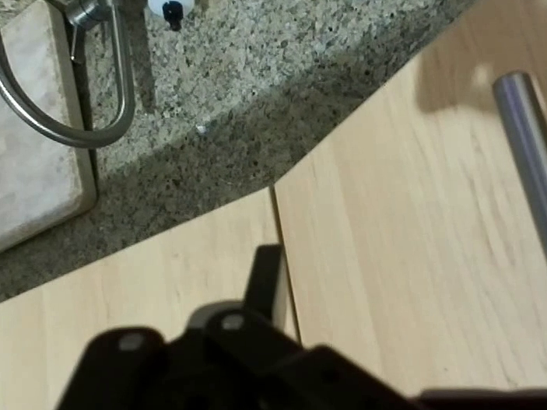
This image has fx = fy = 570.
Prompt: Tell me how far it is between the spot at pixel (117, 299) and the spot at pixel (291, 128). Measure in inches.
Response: Around 15.7 inches.

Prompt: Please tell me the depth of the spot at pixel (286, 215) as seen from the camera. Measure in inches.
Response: Around 14.2 inches.

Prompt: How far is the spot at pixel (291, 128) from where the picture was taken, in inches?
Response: Around 30.4 inches.

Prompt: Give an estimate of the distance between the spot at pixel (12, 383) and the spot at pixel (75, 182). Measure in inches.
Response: Around 20.2 inches.

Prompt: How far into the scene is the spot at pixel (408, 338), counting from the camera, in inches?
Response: Around 11.7 inches.

